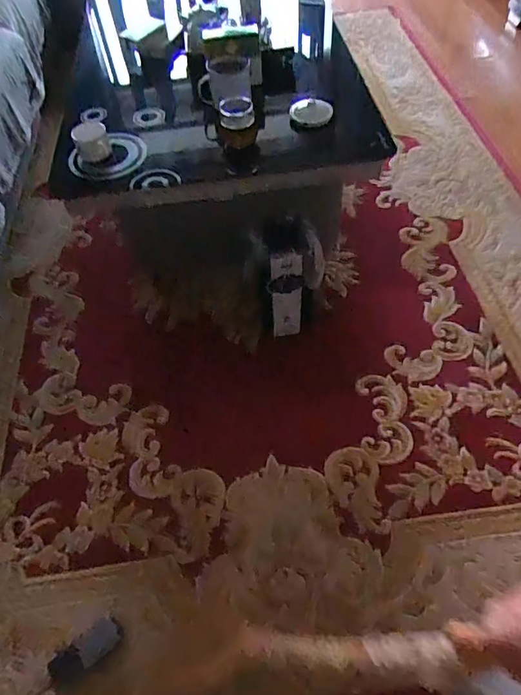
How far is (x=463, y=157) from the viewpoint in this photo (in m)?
1.644

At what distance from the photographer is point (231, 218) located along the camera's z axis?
115.3 cm

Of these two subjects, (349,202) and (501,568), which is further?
(349,202)

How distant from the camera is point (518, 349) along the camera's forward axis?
1.299m

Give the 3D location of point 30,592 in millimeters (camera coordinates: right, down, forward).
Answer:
(-467, 499, 994)

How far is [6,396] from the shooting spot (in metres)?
1.189

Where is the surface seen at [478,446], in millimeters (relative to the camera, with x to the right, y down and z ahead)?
(507, 231, 1139)

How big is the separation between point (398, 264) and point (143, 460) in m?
0.920

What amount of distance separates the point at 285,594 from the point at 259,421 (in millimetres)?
527

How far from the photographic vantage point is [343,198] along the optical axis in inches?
60.24

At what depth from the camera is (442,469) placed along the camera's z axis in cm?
111.8

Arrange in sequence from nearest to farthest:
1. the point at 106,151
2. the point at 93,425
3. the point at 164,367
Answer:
the point at 106,151, the point at 93,425, the point at 164,367

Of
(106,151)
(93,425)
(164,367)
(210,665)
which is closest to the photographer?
(210,665)

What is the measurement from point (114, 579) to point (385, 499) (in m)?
0.603

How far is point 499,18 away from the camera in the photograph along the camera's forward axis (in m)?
1.974

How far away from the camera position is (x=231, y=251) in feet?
4.069

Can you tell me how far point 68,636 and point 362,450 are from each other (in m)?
0.716

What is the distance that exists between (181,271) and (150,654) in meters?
0.869

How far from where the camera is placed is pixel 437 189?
1.593 m

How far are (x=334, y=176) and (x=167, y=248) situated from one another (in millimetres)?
438

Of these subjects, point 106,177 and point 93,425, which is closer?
point 106,177

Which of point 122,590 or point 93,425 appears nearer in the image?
point 122,590

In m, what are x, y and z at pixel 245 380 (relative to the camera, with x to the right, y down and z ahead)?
(-0.042, 0.091, 1.364)
